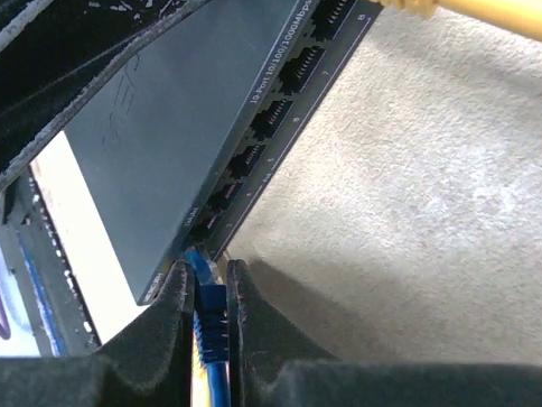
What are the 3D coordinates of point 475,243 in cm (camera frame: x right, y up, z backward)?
(4.0, -0.8, -10.0)

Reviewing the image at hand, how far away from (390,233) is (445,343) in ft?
0.086

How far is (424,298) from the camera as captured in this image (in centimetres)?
11.0

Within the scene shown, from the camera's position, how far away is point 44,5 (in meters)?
0.081

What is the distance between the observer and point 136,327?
8.9 centimetres

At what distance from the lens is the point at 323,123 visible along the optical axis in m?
0.126

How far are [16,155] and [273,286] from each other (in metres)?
0.083

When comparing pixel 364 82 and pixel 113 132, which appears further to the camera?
pixel 113 132

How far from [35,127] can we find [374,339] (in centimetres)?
9.2

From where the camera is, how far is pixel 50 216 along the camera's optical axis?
318mm

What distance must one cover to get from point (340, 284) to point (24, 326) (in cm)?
37.7

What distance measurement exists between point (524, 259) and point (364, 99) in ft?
0.156

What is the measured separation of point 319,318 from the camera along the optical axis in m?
0.135

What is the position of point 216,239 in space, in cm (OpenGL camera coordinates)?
(-1.8, -1.2, -15.8)

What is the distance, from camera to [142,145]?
164 millimetres

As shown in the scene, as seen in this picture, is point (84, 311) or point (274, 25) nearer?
point (274, 25)

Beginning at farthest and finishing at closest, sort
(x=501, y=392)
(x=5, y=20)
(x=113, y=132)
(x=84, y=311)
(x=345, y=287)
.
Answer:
1. (x=84, y=311)
2. (x=113, y=132)
3. (x=345, y=287)
4. (x=5, y=20)
5. (x=501, y=392)

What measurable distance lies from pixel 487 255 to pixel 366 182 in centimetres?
3.1

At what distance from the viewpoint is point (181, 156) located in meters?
0.146

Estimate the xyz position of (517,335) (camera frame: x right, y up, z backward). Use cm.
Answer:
(4.6, -2.5, -9.6)

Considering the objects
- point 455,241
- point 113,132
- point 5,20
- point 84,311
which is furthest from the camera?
point 84,311

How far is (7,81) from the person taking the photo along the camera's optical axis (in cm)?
8.6
